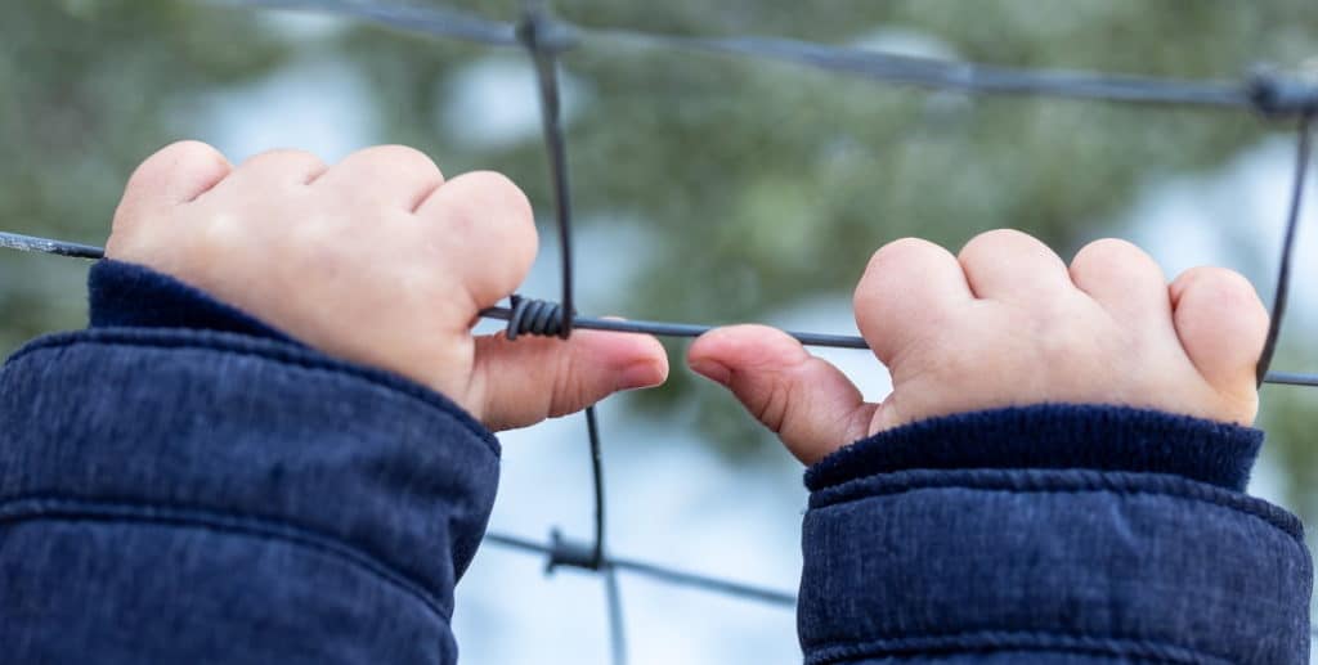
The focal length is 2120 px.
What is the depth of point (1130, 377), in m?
0.296
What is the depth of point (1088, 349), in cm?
29.7
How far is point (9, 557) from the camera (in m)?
0.275
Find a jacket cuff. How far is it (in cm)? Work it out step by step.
Location: (1054, 444)
Edge pixels: (806, 476), (1260, 440)
Span in the image = sqrt((1260 - 806)^2 + (476 - 440)^2) = 455 px
Physical span: about 6.3 cm
Distance from the camera = focal length * physical span / span in the image = 2120 * 6.3 / 455 = 29.4 cm
